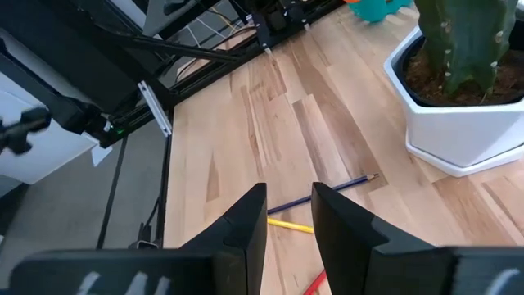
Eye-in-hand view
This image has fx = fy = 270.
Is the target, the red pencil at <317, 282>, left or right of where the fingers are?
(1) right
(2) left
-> (1) right
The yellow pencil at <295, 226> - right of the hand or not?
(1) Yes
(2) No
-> (1) Yes
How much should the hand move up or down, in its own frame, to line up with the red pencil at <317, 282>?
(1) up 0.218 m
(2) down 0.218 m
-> (2) down 0.218 m
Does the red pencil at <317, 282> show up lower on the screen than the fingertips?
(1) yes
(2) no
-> (1) yes
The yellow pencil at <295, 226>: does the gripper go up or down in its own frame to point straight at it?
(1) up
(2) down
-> (2) down
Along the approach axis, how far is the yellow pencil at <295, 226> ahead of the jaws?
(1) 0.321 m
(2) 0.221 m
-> (2) 0.221 m
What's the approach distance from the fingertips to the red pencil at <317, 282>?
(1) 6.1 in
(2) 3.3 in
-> (1) 6.1 in
